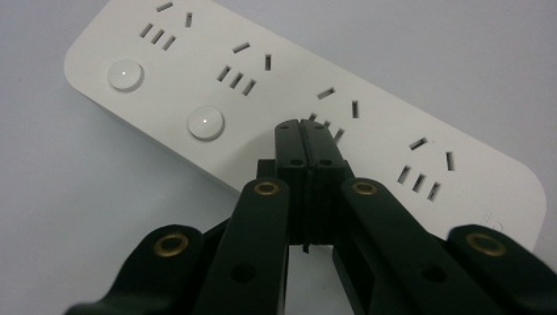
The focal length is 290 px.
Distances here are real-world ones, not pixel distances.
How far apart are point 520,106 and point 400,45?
7.1 cm

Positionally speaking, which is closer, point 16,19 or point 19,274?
point 19,274

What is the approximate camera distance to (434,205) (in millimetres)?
108

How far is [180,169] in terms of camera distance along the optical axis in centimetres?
14.3

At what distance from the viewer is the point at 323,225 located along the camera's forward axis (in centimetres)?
8.5

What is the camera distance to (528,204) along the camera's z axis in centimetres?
10.7

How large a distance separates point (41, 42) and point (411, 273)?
0.215 m

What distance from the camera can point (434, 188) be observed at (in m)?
0.112

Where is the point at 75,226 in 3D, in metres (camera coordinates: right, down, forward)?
(-0.098, 0.033, 0.137)

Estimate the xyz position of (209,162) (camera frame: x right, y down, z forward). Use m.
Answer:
(-0.027, 0.002, 0.113)

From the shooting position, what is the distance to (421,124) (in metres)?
0.116

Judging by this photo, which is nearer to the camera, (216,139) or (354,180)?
(354,180)

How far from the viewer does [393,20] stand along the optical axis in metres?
0.163

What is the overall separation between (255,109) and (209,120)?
0.063 ft

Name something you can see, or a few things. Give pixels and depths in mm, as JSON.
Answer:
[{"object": "switch button", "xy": [205, 121], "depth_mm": 115}]

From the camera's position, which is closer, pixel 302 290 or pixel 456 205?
pixel 456 205

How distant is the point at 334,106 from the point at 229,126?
0.144ft

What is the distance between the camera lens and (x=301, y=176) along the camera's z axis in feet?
0.266
